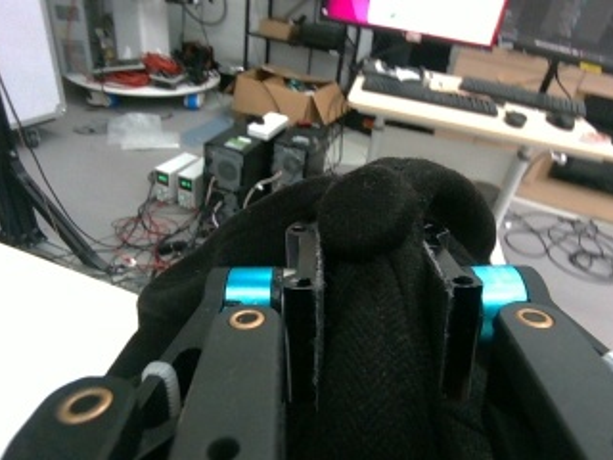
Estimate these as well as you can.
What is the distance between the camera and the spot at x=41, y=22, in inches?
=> Its depth is about 75.5 inches.
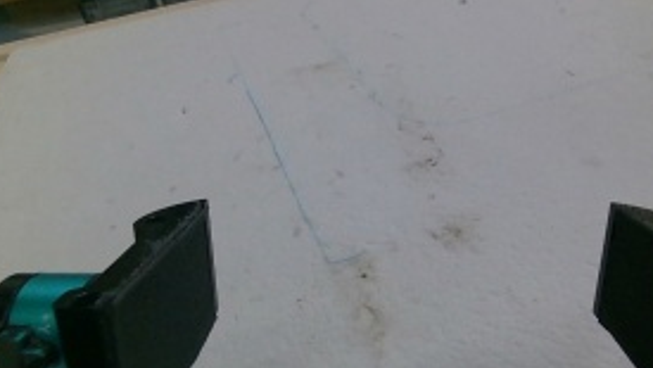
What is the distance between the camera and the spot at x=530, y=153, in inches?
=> Its depth is about 8.2 inches.
